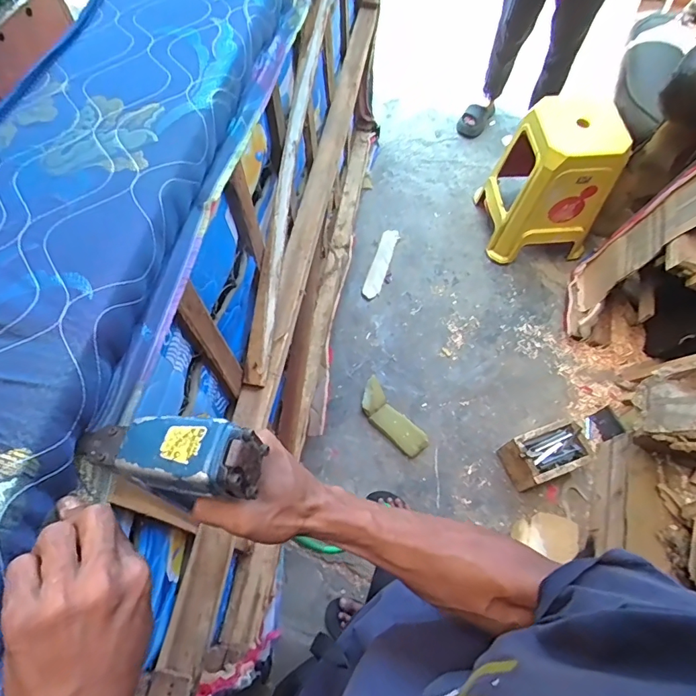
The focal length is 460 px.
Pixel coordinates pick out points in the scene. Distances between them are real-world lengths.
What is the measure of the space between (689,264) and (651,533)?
716mm

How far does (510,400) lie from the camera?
60.82 inches

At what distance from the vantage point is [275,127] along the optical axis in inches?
34.94

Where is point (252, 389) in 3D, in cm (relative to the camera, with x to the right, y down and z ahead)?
(-18.2, 8.0, 87.6)

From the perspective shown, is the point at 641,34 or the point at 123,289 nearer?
the point at 123,289

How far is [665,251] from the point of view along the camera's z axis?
1.28m

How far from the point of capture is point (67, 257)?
1.241ft

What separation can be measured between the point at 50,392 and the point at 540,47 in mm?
1822

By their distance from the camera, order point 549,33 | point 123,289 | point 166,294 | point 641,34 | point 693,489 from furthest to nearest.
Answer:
point 549,33 → point 641,34 → point 693,489 → point 166,294 → point 123,289

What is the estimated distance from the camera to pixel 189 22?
21.59 inches

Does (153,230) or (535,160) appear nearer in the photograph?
(153,230)

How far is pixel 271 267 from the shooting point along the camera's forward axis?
2.965 feet

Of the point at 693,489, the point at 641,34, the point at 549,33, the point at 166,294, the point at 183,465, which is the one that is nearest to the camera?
the point at 183,465

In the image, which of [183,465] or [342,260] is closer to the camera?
[183,465]

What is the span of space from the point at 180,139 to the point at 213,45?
0.16m

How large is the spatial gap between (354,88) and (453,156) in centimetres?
67.6

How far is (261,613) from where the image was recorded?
108.7 centimetres

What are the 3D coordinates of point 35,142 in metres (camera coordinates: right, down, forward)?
(-0.315, -0.207, 0.461)

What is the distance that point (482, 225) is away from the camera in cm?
174.5

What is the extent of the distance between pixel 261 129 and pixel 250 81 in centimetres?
29.5

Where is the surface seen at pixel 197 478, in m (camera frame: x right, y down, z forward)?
(-0.096, 0.083, 0.292)

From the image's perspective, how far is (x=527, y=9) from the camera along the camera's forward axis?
1375 millimetres

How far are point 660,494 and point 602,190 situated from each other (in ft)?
2.92
